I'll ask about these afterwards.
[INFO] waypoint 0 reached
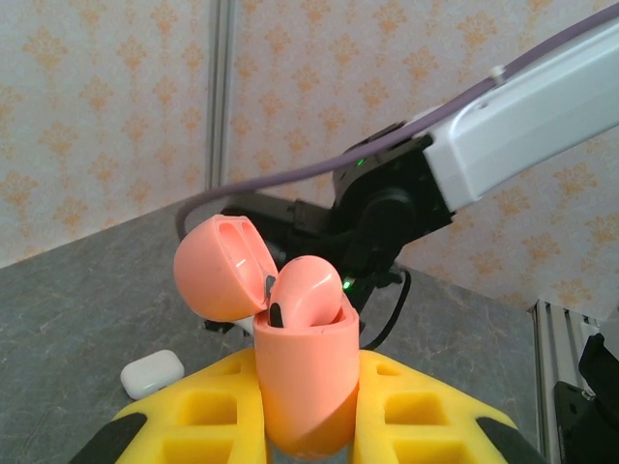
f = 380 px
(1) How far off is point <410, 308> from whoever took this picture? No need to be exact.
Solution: About 23 inches
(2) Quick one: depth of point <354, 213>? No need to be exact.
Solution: About 9 inches
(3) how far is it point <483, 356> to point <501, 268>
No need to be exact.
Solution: About 9 inches
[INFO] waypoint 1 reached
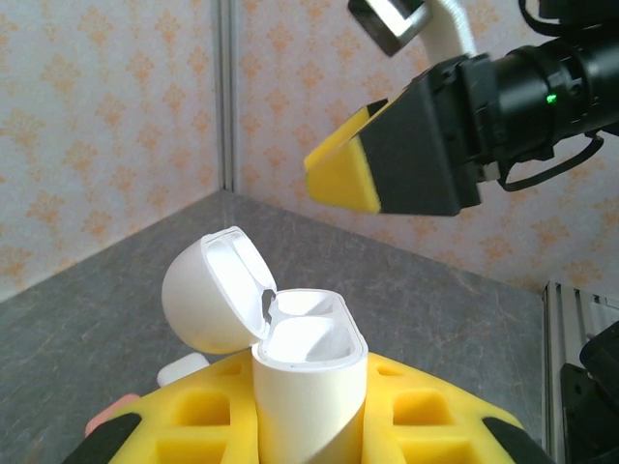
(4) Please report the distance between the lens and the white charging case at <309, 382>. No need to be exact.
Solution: About 2 inches
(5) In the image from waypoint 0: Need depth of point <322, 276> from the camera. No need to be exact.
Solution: About 3 inches
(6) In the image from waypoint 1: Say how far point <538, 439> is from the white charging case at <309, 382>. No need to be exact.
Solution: About 20 inches
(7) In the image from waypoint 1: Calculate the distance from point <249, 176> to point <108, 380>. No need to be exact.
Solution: About 23 inches
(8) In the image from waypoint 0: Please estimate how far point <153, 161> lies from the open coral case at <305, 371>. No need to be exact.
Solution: About 30 inches
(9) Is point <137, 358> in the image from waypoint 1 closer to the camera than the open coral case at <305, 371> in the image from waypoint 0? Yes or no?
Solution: No
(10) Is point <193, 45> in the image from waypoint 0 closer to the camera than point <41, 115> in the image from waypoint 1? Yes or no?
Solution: No
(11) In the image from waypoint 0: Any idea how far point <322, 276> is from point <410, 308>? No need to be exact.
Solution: About 22 inches
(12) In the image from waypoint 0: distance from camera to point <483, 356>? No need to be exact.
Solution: About 21 inches
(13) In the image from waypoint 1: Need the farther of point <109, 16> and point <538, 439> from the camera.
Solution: Point <109, 16>
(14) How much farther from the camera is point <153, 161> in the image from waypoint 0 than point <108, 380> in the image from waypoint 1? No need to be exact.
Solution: 12 inches
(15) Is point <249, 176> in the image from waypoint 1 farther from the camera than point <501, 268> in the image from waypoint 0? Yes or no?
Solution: Yes
